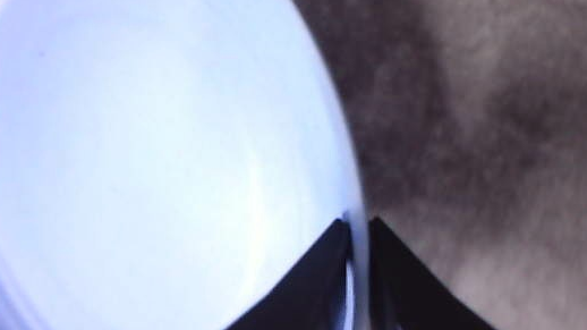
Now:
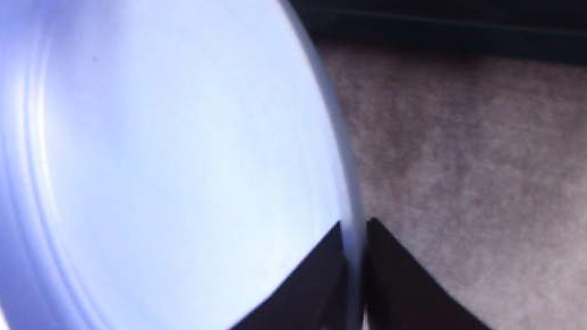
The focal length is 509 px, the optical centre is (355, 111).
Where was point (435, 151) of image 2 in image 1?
[396, 80]
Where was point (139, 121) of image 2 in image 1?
out of view
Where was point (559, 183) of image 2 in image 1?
[584, 159]
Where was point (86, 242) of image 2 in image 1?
out of view
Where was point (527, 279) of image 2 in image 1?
[500, 282]
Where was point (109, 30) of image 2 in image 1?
out of view
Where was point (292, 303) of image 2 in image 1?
on the gripper
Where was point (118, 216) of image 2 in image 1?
out of view
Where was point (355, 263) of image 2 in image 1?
on the gripper
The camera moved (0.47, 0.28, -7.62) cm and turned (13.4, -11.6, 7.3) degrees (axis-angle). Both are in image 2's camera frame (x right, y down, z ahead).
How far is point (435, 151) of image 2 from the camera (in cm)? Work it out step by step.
Match in image 1: (396, 80)
Lens distortion: small
Without the rotation = (396, 80) rotated by (-13.4, 11.6, -7.3) degrees = (508, 189)
Shift in x = 508 - 435 = 73 px
Pixels from centre = 508 - 355 = 153 px
Depth = (focal length * move right - pixels from centre * move ahead) / shift = (509 * 0.47 - 153 * (-7.62)) / 73 = (239.23 - (-1165.86)) / 73 = 1405.09 / 73 = 19.2 cm
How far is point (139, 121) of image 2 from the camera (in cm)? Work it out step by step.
Match in image 1: out of view, so can't triangulate
Depth by eye ≈ 17.1 cm
